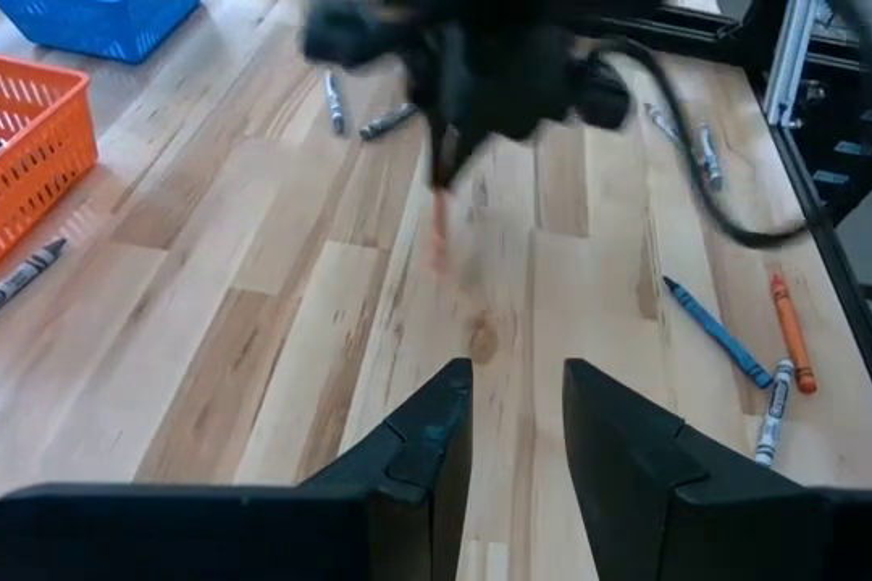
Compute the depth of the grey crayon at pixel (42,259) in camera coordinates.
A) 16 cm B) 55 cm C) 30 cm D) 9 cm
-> C)
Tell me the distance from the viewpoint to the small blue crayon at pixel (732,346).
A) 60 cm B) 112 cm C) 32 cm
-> C)
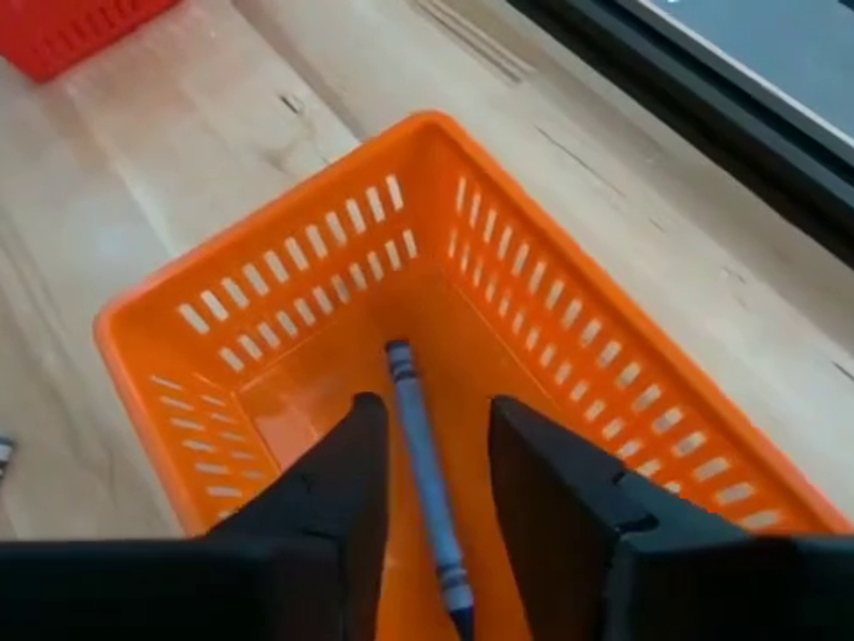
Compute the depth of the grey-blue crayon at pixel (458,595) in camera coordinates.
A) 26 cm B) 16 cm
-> B)
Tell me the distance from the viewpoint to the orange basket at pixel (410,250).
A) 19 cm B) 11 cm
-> A)
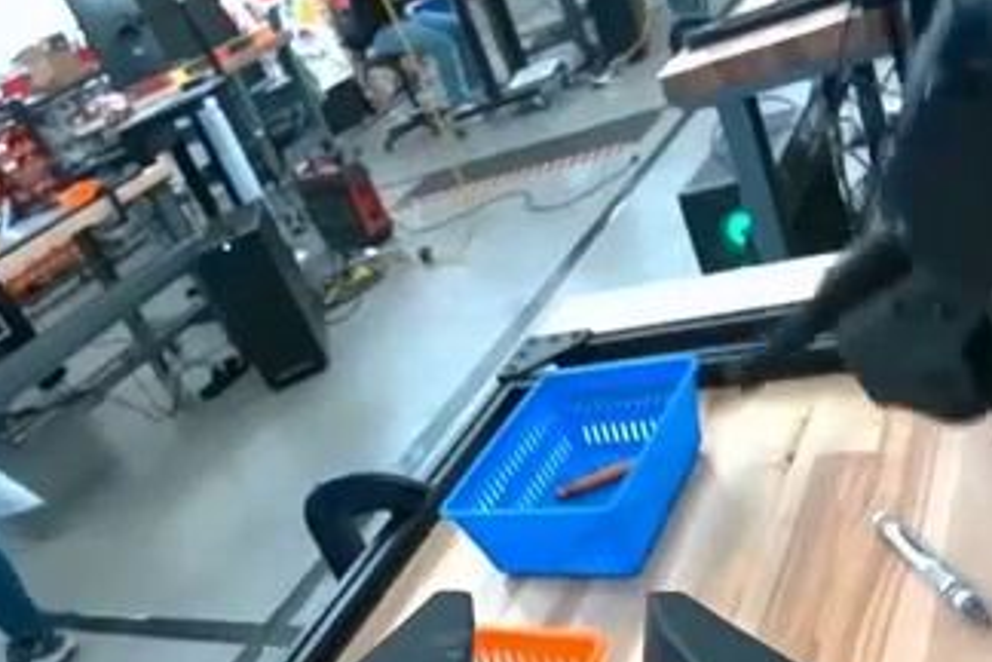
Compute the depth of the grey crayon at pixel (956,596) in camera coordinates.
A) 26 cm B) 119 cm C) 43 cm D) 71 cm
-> C)
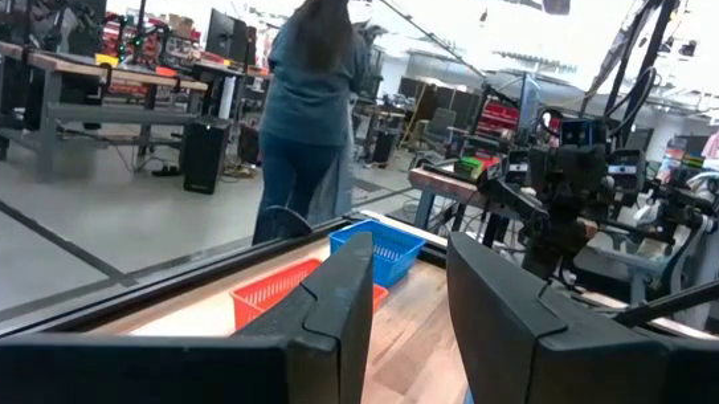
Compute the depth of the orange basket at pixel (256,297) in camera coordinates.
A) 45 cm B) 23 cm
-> A)
